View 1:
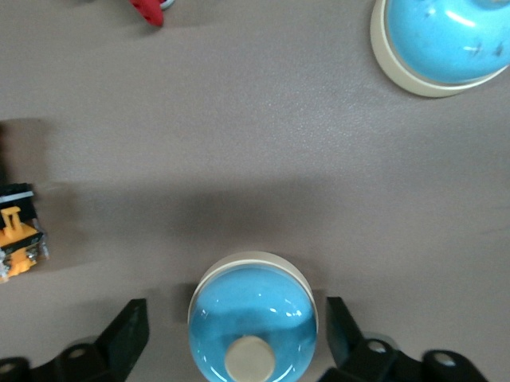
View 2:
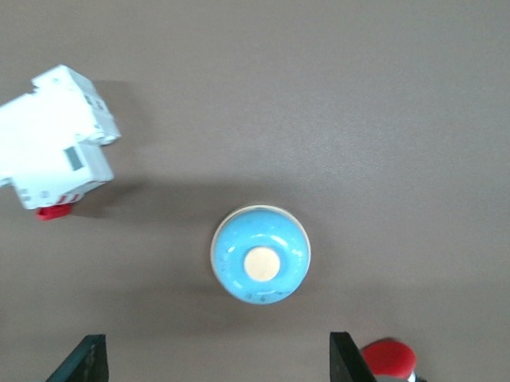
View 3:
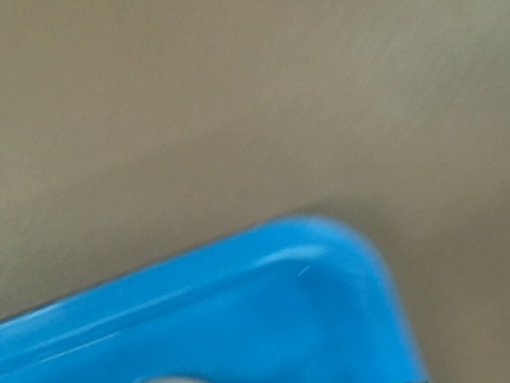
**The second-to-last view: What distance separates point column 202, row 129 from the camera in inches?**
around 9.8 inches

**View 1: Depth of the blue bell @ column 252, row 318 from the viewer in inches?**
around 5.0 inches

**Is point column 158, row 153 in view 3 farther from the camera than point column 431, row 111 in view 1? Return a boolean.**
true

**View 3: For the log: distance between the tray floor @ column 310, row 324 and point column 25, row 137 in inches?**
around 5.8 inches

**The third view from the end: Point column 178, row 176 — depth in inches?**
around 6.0 inches

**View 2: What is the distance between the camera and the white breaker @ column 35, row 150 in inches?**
around 8.4 inches

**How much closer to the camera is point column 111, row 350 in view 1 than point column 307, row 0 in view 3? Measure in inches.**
4.4 inches

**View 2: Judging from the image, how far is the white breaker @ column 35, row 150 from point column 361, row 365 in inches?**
around 8.0 inches

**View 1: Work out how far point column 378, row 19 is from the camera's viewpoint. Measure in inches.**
around 5.3 inches

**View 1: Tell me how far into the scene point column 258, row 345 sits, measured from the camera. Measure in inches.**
around 4.7 inches

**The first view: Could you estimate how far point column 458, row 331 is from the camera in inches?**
around 6.1 inches

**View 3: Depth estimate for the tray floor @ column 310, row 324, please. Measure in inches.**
around 9.0 inches

